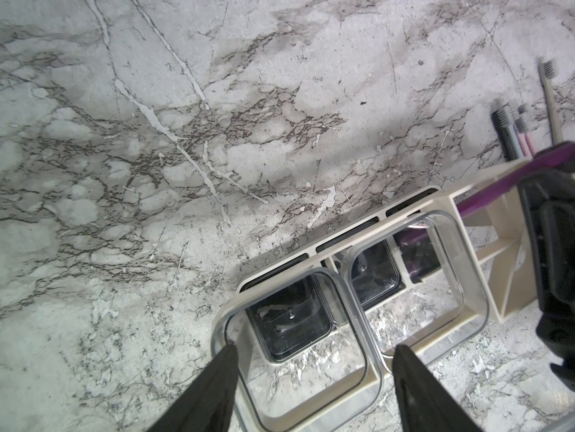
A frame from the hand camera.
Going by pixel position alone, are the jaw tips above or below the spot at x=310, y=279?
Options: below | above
below
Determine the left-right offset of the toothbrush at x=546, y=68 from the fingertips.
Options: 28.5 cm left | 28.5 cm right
28.5 cm right
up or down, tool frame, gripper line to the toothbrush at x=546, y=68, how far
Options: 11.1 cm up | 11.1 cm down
11.1 cm up
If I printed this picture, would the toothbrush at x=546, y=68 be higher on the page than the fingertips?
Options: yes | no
yes
